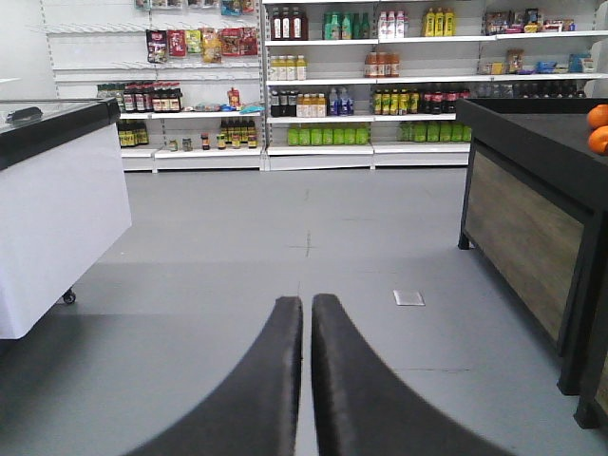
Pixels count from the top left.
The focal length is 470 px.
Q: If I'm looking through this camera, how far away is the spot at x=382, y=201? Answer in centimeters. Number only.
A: 312.5
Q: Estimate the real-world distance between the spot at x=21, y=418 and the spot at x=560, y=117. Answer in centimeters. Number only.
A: 228.5
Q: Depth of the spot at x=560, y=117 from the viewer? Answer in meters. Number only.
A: 2.051
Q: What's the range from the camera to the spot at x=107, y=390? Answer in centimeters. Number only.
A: 148.9
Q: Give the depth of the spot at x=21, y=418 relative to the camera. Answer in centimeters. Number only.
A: 138.6
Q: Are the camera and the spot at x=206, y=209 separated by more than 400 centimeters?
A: no
